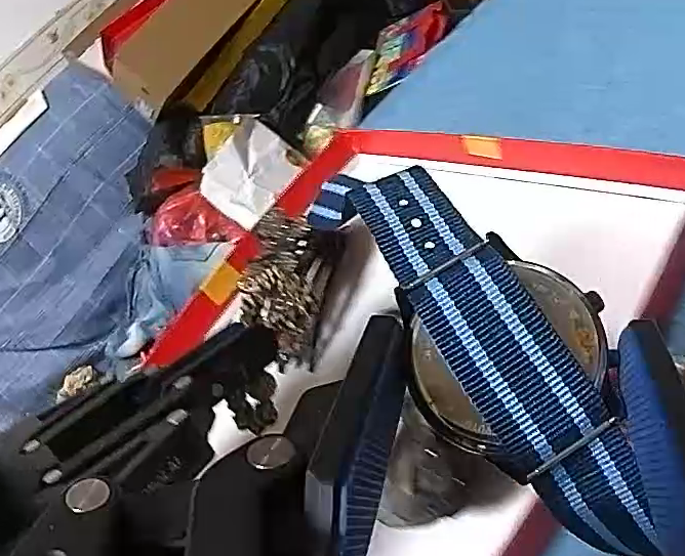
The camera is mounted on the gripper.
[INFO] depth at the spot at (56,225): 1.24 metres
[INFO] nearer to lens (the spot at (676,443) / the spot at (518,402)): the spot at (676,443)
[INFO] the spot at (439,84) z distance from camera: 0.49 metres
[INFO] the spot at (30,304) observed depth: 1.22 metres
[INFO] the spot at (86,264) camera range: 1.26 metres
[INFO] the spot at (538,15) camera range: 0.47 metres
